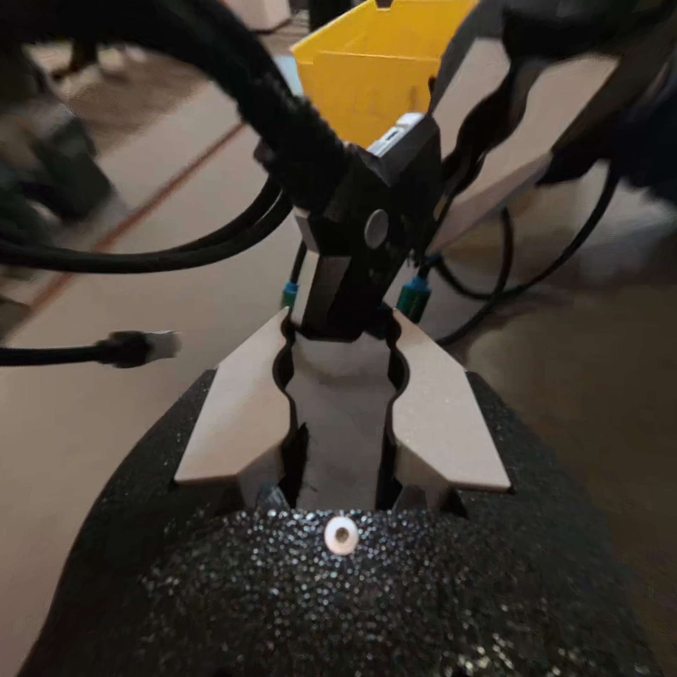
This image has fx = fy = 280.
the spot at (28, 525) vs the spot at (25, 370) nearer	the spot at (28, 525)
the spot at (233, 108) vs the spot at (167, 220) nearer	the spot at (167, 220)
the spot at (303, 443) camera distance	19.0 centimeters
distance camera to the spot at (647, 315)	21.6 centimeters
lens-to-spot at (488, 476) distance	6.3 centimeters
real distance the spot at (233, 108) to the spot at (28, 525)	60.5 centimeters
